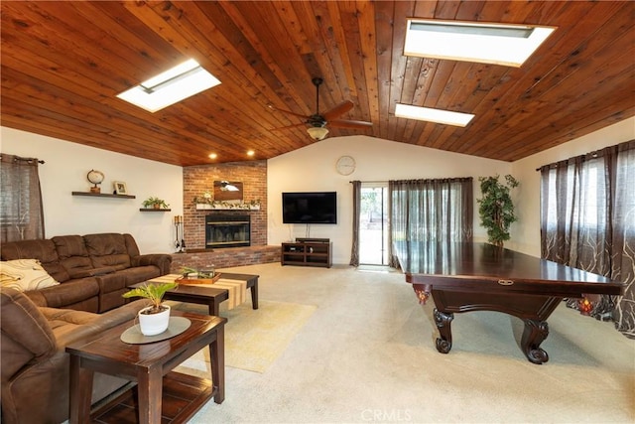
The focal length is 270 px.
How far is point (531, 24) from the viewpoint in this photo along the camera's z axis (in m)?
1.82

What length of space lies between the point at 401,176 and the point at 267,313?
4187 millimetres

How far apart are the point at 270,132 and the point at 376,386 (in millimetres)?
4221

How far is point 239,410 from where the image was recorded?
178cm

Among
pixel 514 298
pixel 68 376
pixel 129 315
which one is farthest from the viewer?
pixel 514 298

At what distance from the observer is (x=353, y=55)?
2600mm

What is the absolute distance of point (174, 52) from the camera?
2.40 m

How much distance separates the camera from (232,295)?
3.05 metres

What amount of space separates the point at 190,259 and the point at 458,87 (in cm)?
551

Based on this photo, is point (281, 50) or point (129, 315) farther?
point (281, 50)

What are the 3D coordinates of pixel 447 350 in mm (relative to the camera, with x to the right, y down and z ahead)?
(1198, 1266, 2480)

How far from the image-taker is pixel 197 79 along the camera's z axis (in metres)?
3.06

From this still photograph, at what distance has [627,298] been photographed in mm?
2836

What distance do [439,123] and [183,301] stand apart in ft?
14.1

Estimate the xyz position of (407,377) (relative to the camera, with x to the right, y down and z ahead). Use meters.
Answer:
(0.70, 1.29, 2.11)

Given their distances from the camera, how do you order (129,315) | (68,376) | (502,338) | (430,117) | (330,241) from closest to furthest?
(68,376) < (129,315) < (502,338) < (430,117) < (330,241)

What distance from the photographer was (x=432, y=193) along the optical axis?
5.74 metres

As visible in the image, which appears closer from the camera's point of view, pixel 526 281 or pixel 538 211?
pixel 526 281

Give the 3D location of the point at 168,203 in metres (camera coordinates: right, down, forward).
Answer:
(-3.21, -0.19, 5.82)

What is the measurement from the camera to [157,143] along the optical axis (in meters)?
4.53

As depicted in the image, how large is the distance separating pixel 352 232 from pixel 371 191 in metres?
1.07

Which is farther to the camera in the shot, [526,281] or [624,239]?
[624,239]

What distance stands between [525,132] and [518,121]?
0.47 m
